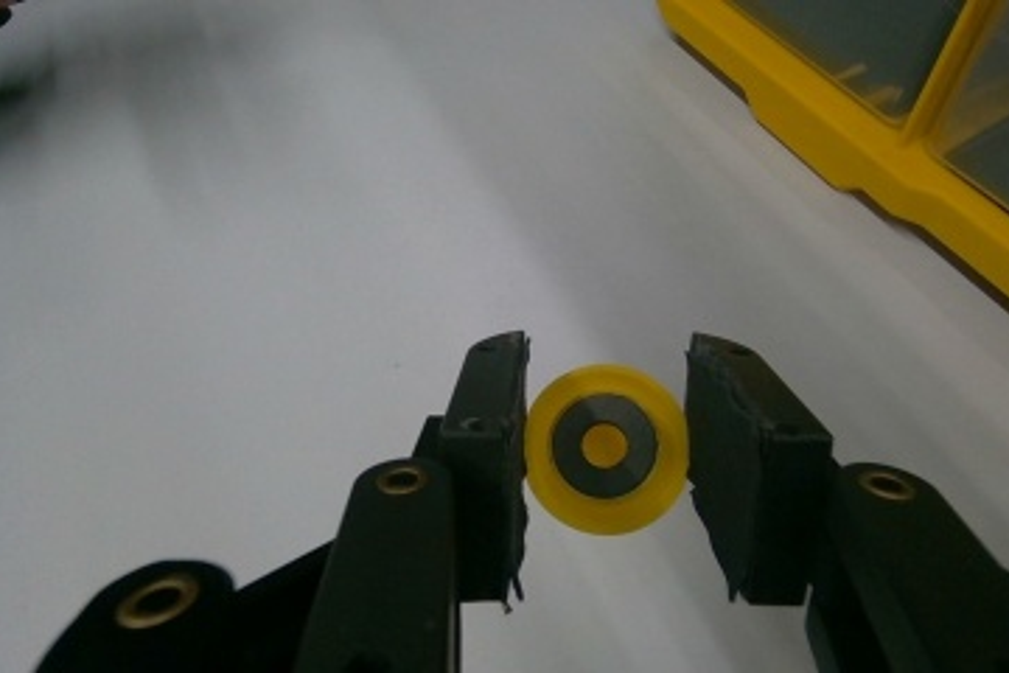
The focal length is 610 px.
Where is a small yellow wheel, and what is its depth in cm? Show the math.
Pixel: (606, 424)
Endpoints: (606, 365), (606, 534)
Size in the image = 534 - 365 = 169 px
True size ≈ 2.4 cm
Distance from the camera = focal length × true size / size in the image = 610 × 2.4 / 169 = 8.7 cm
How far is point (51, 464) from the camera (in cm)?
20.5
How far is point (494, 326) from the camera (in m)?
0.21
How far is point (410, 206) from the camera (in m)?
0.25
